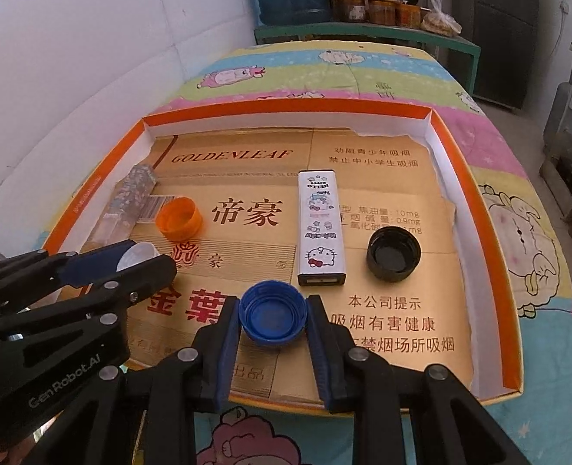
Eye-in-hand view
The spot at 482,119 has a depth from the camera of 25.2 cm.
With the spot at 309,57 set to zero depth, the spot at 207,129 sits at -17.2 cm.
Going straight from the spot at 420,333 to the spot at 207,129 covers 25.5 cm.
